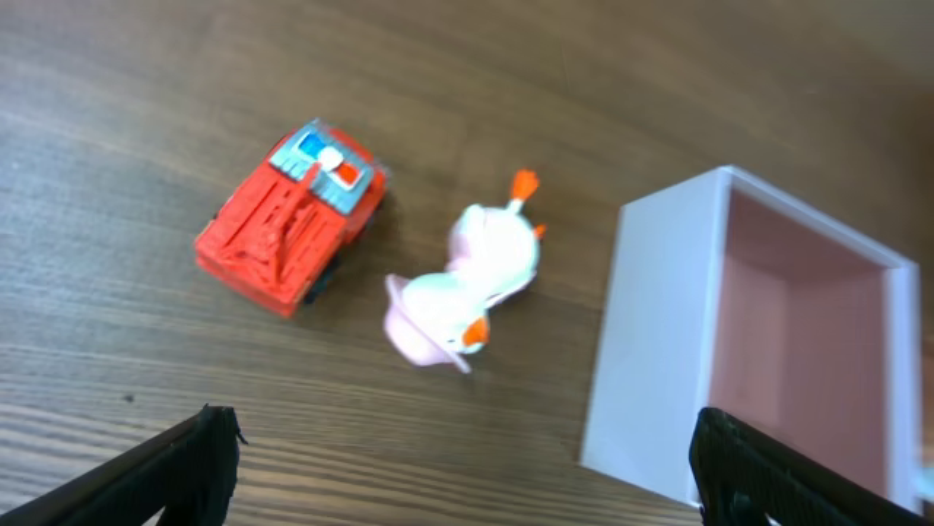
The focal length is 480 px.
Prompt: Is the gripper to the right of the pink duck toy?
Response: Yep.

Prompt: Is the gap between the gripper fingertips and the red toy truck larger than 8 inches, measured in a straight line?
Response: Nope.

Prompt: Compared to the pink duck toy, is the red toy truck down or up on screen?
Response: up

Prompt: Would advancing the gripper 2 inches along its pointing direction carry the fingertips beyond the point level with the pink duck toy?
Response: Nope.

